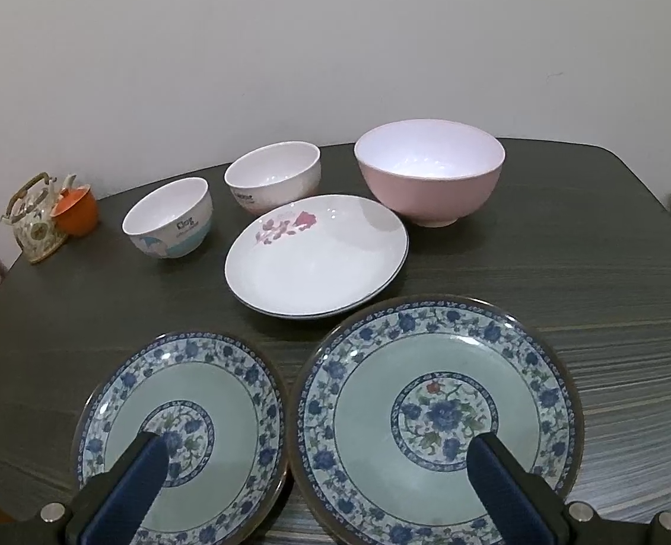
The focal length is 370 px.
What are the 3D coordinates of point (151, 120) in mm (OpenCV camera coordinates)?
(-310, -275, 538)

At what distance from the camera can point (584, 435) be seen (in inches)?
6.78

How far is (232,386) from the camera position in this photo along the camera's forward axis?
25.8 cm

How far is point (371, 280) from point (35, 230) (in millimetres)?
593

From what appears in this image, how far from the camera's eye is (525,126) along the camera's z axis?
1.664ft

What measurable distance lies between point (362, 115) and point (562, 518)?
56.2 cm

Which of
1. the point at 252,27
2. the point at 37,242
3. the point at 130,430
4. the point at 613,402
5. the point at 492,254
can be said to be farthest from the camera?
the point at 37,242

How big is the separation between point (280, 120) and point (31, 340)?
49.1cm

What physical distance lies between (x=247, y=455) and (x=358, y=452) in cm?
7.5

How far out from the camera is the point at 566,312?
270mm

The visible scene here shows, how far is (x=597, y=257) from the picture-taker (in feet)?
1.025

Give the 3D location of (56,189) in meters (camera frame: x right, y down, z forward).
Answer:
(-0.512, -0.178, 0.525)

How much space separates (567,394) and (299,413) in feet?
0.593

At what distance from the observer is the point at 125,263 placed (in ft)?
1.427

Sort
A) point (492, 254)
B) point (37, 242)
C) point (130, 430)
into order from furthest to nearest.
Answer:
point (37, 242)
point (492, 254)
point (130, 430)

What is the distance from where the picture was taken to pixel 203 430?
0.770 ft

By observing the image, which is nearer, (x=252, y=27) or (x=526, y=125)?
(x=252, y=27)

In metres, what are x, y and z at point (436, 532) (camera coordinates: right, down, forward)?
(0.059, 0.141, 0.158)

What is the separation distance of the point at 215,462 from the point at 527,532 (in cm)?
21.3

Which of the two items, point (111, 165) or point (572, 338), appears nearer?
point (572, 338)

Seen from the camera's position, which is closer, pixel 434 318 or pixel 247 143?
pixel 434 318

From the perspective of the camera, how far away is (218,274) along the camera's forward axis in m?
0.374

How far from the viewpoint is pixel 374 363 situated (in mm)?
251
